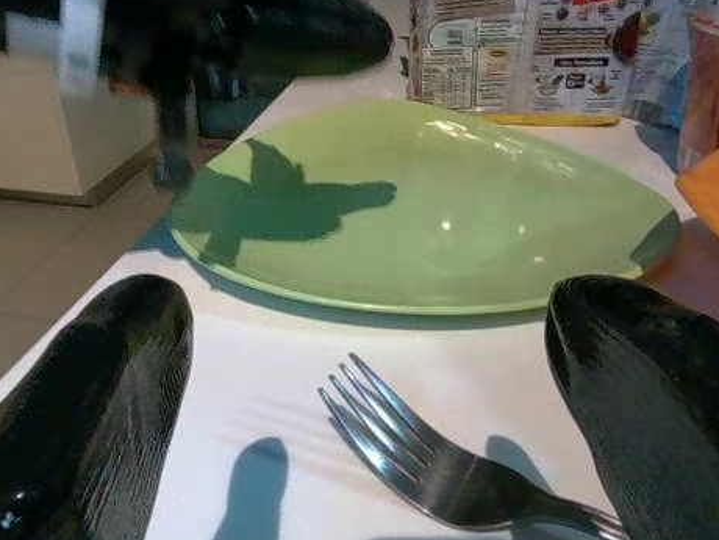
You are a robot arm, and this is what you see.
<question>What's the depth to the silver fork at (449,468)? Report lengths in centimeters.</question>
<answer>17.7</answer>
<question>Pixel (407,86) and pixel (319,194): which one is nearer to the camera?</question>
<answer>pixel (319,194)</answer>
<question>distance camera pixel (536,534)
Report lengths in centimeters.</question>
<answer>16.2</answer>
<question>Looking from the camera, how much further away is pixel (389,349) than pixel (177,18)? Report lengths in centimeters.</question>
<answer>3.1</answer>
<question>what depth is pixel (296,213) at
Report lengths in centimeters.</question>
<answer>30.7</answer>
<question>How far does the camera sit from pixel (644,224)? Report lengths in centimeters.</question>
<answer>29.5</answer>
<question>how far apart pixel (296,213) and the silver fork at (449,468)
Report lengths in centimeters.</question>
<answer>16.4</answer>
